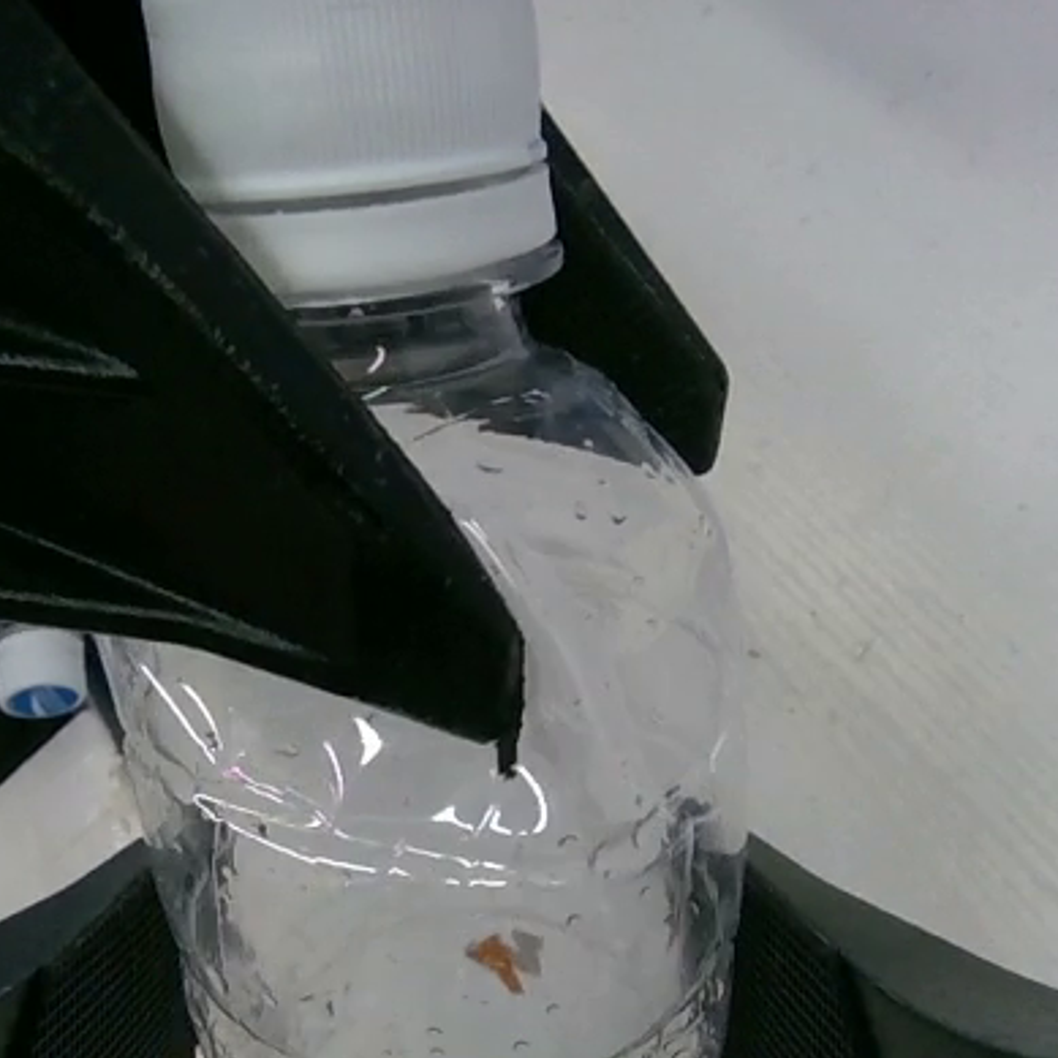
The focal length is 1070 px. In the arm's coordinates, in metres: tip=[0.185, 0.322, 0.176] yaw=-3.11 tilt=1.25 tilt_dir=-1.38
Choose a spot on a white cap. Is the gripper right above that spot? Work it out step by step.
White cap: pixel (39, 664)
Spot straight below the gripper: (447, 798)
Gap right in the picture ≈ -0.216 m
Gap up in the picture ≈ 0.091 m
Picture right, in the arm's axes = (cos(yaw), sin(yaw)) = (cos(-3.11), sin(-3.11)) = (-1.000, -0.032)
Picture up, in the arm's axes = (-sin(yaw), cos(yaw)) = (0.032, -1.000)
Move = gap right · picture right + gap up · picture up = -0.216 · (-1.000, -0.032) + 0.091 · (0.032, -1.000) = (0.219, -0.084) m
Target = tip + move = (0.185, 0.322) + (0.219, -0.084) = (0.404, 0.238) m
Length of the move = √(0.219² + (-0.084)²) = 0.235 m
Lined up (within 0.02 m)? 0.235 ≥ 0.02, so no
